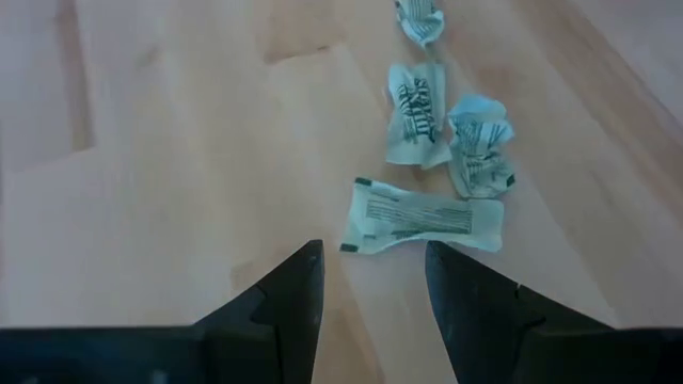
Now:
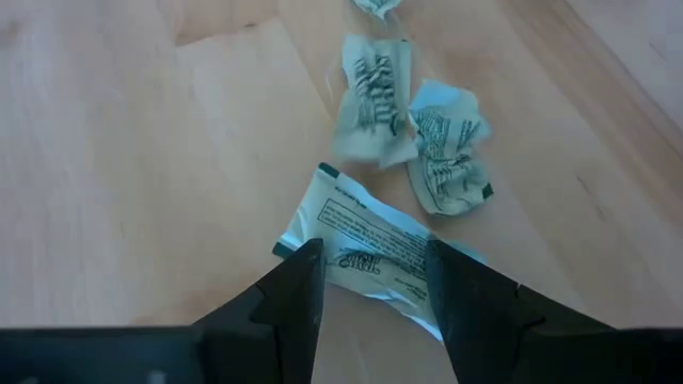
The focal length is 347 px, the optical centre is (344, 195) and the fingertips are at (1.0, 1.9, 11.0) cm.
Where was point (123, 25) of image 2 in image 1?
[227, 48]
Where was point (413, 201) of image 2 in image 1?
[450, 188]
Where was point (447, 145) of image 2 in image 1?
[479, 144]
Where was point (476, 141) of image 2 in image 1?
[503, 141]
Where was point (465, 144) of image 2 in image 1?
[494, 143]
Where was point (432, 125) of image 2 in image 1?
[468, 127]
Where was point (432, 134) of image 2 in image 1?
[467, 135]
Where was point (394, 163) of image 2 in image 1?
[433, 165]
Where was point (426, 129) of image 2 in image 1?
[462, 130]
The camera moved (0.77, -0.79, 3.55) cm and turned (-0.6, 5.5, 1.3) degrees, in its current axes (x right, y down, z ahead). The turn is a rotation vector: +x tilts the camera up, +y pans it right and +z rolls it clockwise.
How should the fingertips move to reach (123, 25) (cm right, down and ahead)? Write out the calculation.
Same point in image 1: (227, 48)
Lens distortion: small
Without the rotation = (227, 48) rotated by (0.6, -5.5, -1.3) degrees = (184, 41)
Disparity in x = 184 - 123 = 61 px
Pixels from centre = 184 - 344 = -160 px
Depth = (focal length × move right - pixels from centre × move ahead) / disparity = (347 × 0.77 - (-160) × 3.55) / 61 = (267.19 - (-568)) / 61 = 835.19 / 61 = 13.7 cm
Right of the camera ≈ -8.9 cm
Down from the camera ≈ -6.8 cm
Offset = (right, down, depth) - fingertips = (-8.9, -6.8, 13.7) - (1.0, 1.9, 11.0) = (-9.9, -8.7, 2.7) cm
If I closed now, would that point be between the fingertips? no
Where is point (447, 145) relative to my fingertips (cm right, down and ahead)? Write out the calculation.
Same point in image 1: (479, 144)
Lens distortion: small
Without the rotation = (479, 144) rotated by (0.6, -5.5, -1.3) degrees = (441, 139)
Disparity in x = 441 - 447 = -6 px, too small to triangulate
Estimated depth ≈ 11.8 cm
Right of the camera = (x - centre x) × depth / focal length = (447 - 344) × 11.8 / 347 = 3.5 cm
Down from the camera = (y - centre y) × depth / focal length = (145 - 195) × 11.8 / 347 = -1.7 cm
Offset = (right, down, depth) - fingertips = (3.5, -1.7, 11.8) - (1.0, 1.9, 11.0) = (2.5, -3.6, 0.8) cm
If I closed now, would that point be between the fingertips? no
